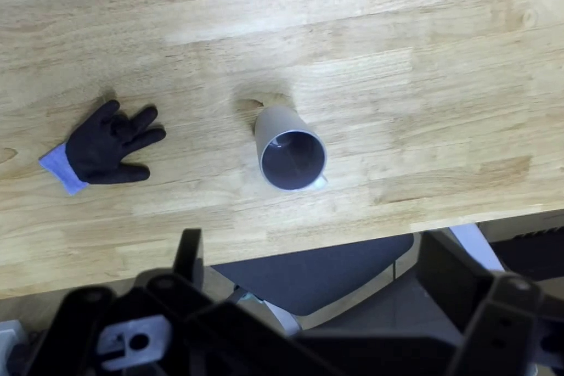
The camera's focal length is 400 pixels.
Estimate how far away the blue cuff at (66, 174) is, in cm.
59.2
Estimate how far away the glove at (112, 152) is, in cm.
57.7
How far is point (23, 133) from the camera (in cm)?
58.6
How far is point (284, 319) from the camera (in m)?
1.133
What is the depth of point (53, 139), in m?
0.594
